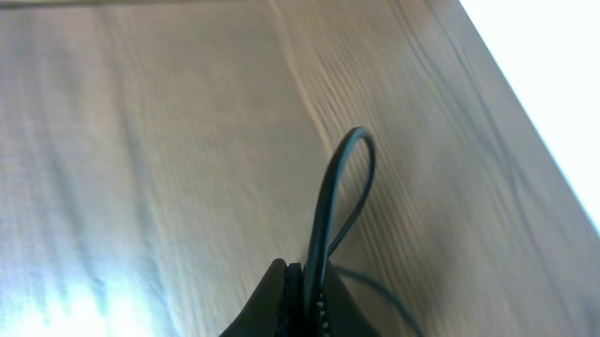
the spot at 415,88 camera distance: 41.7 cm
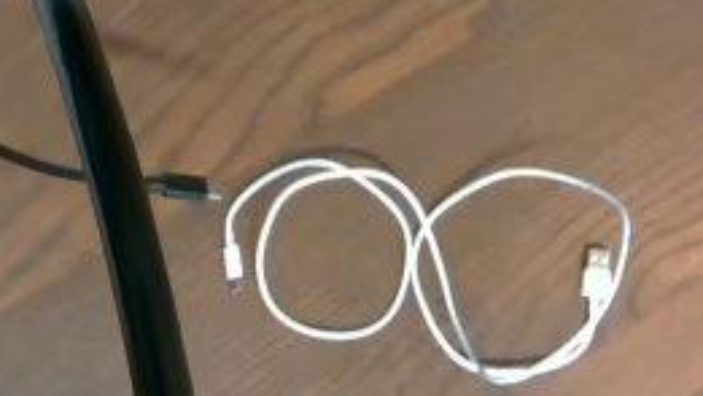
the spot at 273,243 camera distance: 47.7 cm
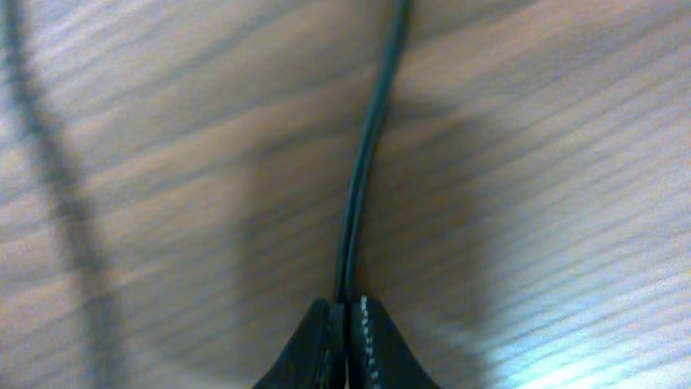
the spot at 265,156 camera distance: 10.2 cm
